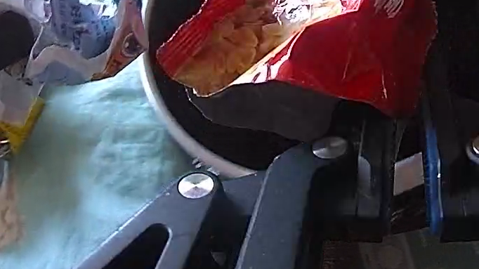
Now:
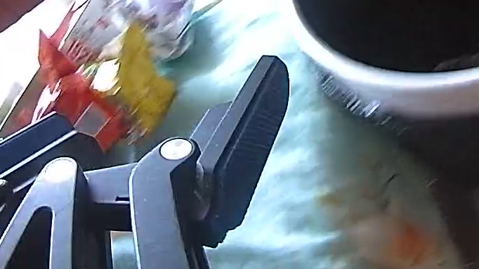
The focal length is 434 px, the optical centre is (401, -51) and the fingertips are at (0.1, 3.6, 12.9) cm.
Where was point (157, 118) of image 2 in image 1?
[23, 137]
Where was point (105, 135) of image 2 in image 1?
out of view
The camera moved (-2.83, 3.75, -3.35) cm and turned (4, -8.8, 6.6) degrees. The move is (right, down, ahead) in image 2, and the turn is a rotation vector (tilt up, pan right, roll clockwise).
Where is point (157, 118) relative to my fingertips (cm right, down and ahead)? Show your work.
Match in image 1: (23, 137)
Lens distortion: too large to triangulate
Depth ≈ 21.3 cm
Right of the camera ≈ -14.4 cm
Down from the camera ≈ 10.0 cm
Offset = (right, down, depth) - fingertips = (-14.4, 10.0, 21.3) - (0.1, 3.6, 12.9) = (-14.5, 6.4, 8.4) cm
Is that point where the fingertips would close? no
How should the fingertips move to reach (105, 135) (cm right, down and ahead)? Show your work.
Match in image 1: out of view, so can't triangulate
Depth ≈ 19.3 cm
Right of the camera ≈ -17.4 cm
Down from the camera ≈ 10.9 cm
Offset = (right, down, depth) - fingertips = (-17.4, 10.9, 19.3) - (0.1, 3.6, 12.9) = (-17.5, 7.3, 6.4) cm
Is that point where the fingertips would close? no
